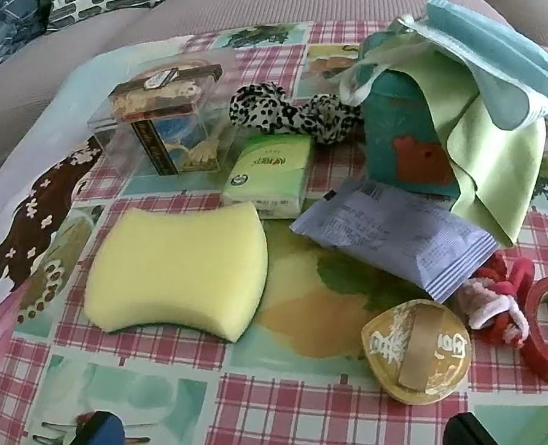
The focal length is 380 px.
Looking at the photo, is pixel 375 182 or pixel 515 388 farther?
pixel 375 182

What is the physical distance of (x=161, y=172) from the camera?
0.287 metres

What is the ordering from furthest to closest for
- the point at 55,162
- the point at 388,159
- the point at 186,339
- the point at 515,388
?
the point at 55,162 > the point at 388,159 > the point at 186,339 > the point at 515,388

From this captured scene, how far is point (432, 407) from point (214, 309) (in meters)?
0.112

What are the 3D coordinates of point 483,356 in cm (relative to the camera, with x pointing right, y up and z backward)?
(10.4, -6.1, -15.6)

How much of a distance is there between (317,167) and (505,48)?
0.151 meters

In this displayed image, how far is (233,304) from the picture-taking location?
0.568 feet

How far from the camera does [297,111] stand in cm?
25.3

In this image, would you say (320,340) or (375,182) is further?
(375,182)

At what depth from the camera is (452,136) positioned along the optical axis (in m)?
0.169

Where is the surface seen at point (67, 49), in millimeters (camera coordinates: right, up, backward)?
(-464, 428, -715)

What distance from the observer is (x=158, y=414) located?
0.541ft

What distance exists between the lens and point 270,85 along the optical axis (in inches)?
10.91

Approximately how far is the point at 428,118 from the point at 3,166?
17.75 inches

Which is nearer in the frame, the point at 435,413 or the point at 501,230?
the point at 435,413

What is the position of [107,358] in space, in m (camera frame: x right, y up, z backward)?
(-0.096, -0.074, -0.191)

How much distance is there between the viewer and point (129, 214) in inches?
8.58

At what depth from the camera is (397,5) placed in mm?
500

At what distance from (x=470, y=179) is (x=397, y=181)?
2.14 inches

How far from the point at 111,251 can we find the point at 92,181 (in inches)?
5.54

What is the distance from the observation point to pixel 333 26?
431mm

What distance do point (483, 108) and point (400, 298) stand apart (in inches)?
4.29

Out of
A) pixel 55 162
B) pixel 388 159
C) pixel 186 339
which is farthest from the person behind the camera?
pixel 55 162
